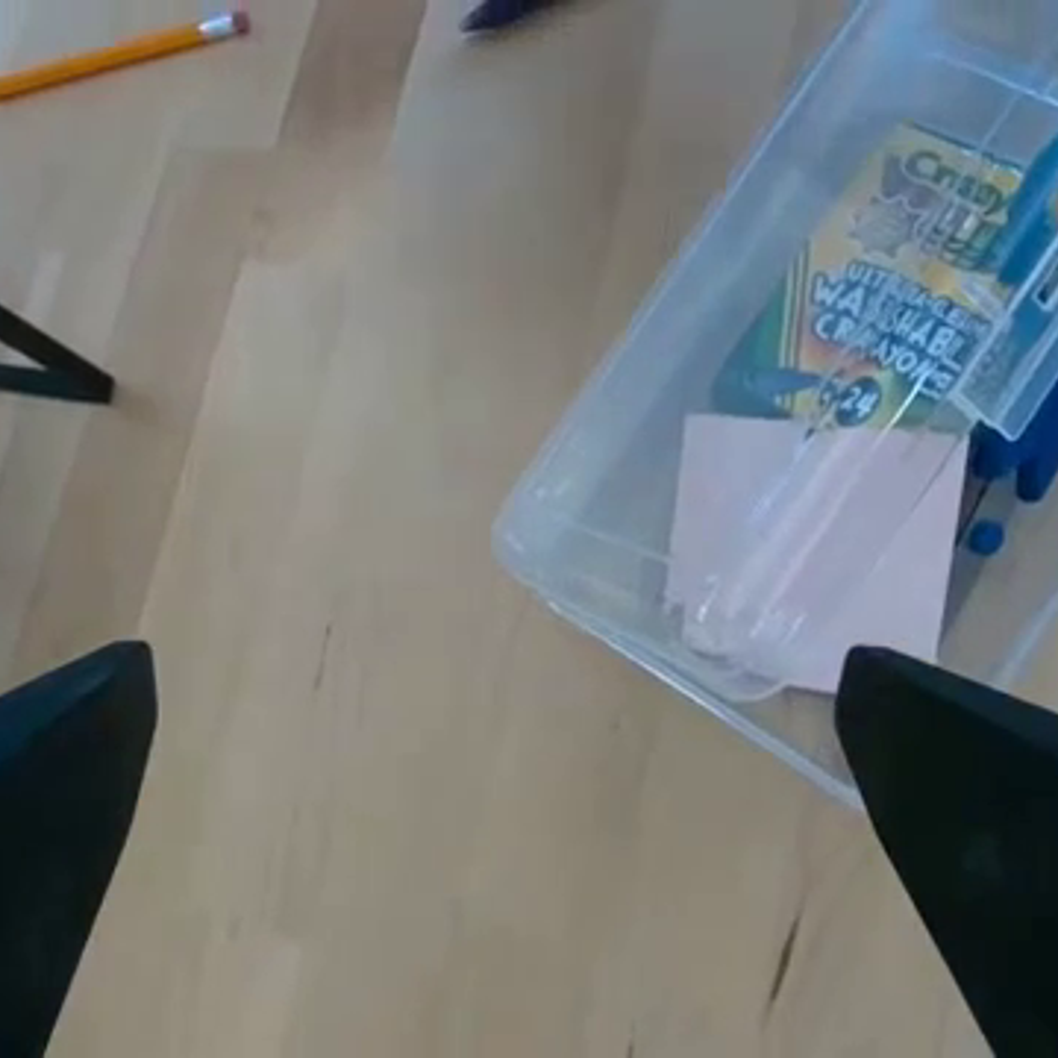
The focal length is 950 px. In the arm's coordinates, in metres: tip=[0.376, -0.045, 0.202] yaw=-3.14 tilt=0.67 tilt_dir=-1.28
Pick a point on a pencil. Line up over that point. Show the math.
Pencil: at (119, 60)
Spot straight below the gripper: (583, 777)
Offset right in the picture ≈ -0.183 m
Offset up in the picture ≈ 0.303 m
Picture right, in the arm's axes = (cos(yaw), sin(yaw)) = (cos(-3.14), sin(-3.14)) = (-1.000, -0.002)
Picture up, in the arm's axes = (-sin(yaw), cos(yaw)) = (0.002, -1.000)
Move = offset right × picture right + offset up × picture up = -0.183 × (-1.000, -0.002) + 0.303 × (0.002, -1.000) = (0.184, -0.303) m
Goal = tip + move = (0.376, -0.045) + (0.184, -0.303) = (0.560, -0.348) m
Distance to move = √(0.184² + (-0.303)²) = 0.354 m
Lined up already (within 0.02 m)? 0.354 ≥ 0.02, so no
